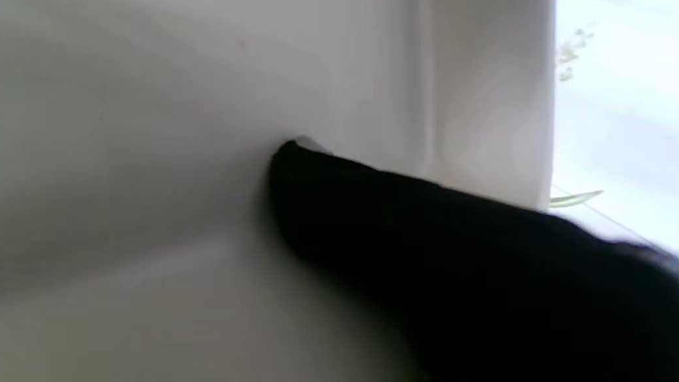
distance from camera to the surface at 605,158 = 27 cm
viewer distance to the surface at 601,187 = 27 cm
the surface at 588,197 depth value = 27 cm
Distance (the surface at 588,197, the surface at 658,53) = 10 cm
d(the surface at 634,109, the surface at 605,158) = 4 cm
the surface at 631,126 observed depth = 26 cm
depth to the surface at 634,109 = 26 cm
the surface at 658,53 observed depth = 25 cm
